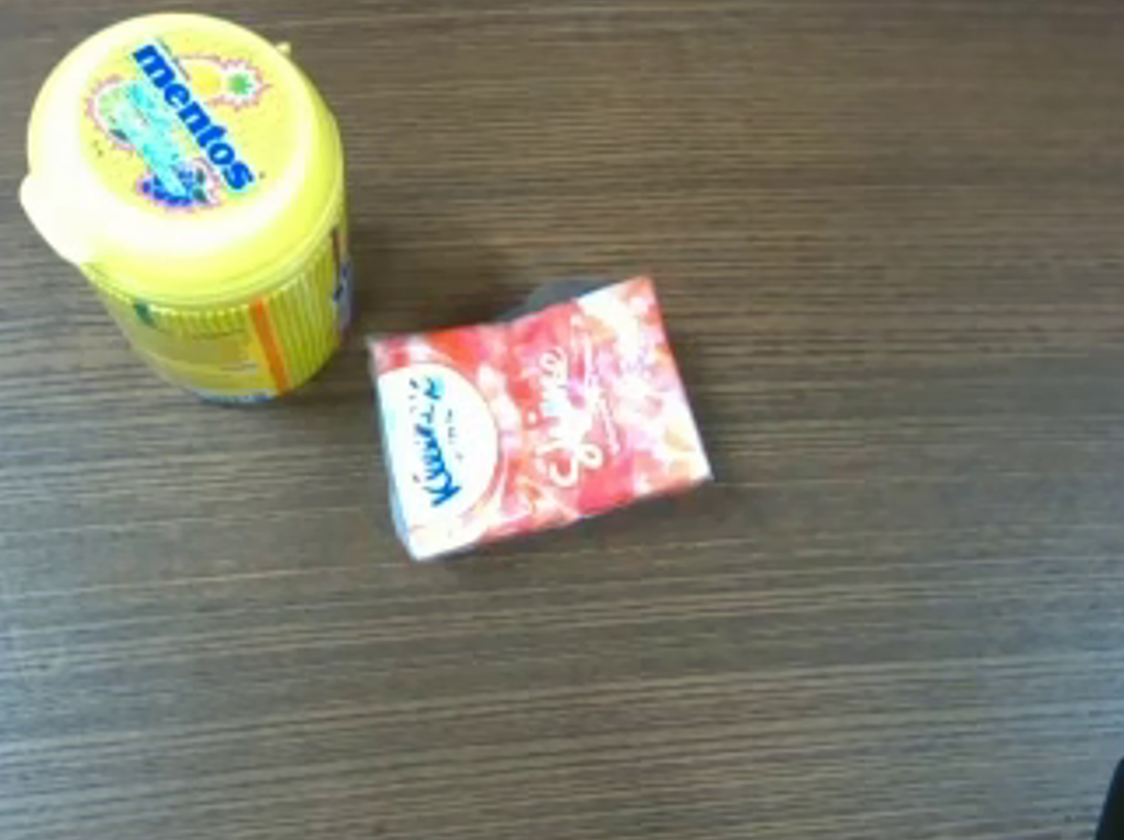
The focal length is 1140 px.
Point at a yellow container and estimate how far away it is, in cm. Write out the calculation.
Position in the image: (183, 187)
Endpoints: (100, 289), (324, 105)
Size in pixels = √((324 − 100)² + (289 − 105)²) = 290 px
Actual size ≈ 5.4 cm
Distance from the camera = focal length × actual size ÷ size in pixels = 1140 × 5.4 ÷ 290 = 21.2 cm
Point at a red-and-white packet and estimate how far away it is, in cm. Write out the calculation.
Position in the image: (540, 432)
Endpoints: (386, 451), (679, 380)
Size in pixels = √((679 − 386)² + (451 − 380)²) = 301 px
Actual size ≈ 7.0 cm
Distance from the camera = focal length × actual size ÷ size in pixels = 1140 × 7.0 ÷ 301 = 26.5 cm
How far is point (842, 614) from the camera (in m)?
0.292
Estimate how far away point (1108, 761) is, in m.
0.290
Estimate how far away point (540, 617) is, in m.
0.284
